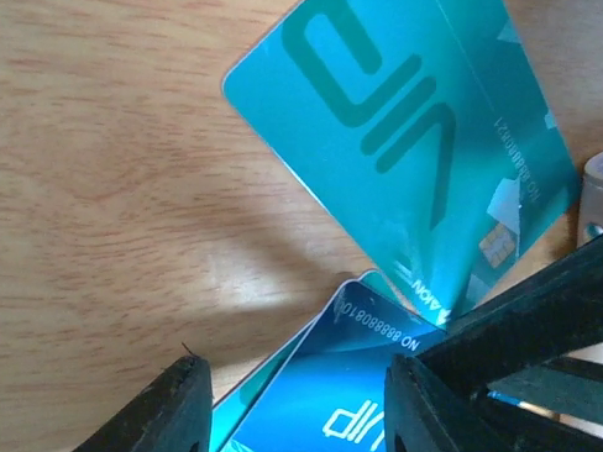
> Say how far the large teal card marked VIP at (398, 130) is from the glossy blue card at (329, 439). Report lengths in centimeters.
7.6cm.
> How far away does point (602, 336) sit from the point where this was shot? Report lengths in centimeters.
6.8cm.
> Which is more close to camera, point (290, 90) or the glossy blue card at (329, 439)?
Point (290, 90).
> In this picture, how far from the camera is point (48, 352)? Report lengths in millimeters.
83mm.
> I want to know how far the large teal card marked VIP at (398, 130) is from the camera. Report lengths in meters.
0.096m.
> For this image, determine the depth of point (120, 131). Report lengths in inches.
2.9in.
